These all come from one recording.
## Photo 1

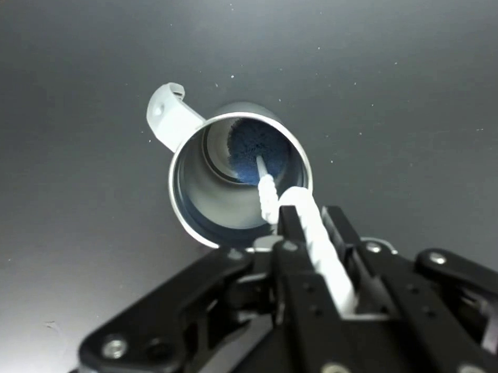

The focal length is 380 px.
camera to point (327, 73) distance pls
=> 43.9 cm.
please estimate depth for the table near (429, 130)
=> 45.5 cm.
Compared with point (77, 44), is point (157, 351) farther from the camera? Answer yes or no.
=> No.
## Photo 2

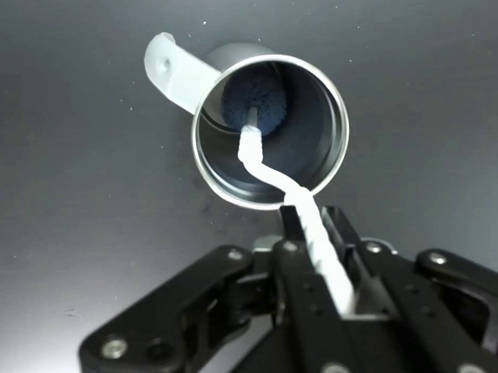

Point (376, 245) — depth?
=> 13.0 cm.
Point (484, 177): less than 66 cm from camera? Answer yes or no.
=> Yes.
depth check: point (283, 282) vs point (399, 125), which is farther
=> Point (399, 125).
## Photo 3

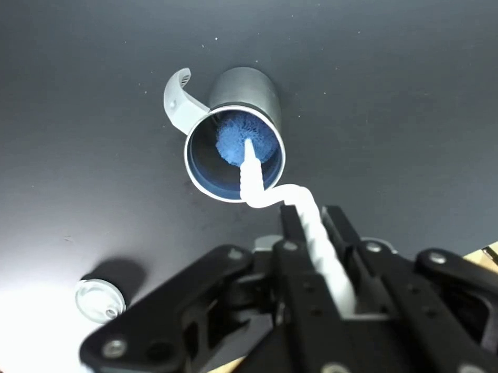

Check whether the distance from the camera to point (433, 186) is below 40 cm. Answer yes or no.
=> No.
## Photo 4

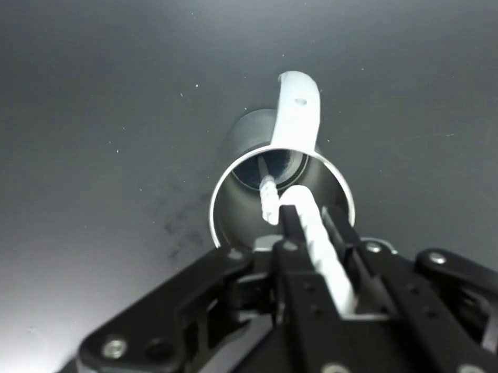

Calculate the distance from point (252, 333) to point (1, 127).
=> 40.6 cm.
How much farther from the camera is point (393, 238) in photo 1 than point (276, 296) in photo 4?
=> 37.0 cm.
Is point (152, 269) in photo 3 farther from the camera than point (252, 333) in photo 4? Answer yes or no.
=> Yes.
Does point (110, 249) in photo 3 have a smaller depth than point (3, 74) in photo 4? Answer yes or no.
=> No.
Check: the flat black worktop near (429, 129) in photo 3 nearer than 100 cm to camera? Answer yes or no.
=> Yes.
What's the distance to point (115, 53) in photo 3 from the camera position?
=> 51.7 cm.
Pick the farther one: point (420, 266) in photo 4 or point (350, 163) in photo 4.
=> Point (350, 163) in photo 4.
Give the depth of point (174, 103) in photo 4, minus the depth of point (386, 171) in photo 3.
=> -13.6 cm.
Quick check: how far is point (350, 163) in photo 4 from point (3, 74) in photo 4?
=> 41.2 cm.
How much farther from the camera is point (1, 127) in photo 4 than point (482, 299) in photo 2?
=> 34.4 cm.
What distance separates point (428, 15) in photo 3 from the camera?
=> 49.5 cm.
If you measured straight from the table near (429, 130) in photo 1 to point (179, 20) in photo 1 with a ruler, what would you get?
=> 31.2 cm.
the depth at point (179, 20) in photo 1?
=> 42.7 cm.
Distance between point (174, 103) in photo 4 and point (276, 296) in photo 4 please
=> 36.2 cm.
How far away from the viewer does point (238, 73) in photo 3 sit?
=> 49.2 cm.
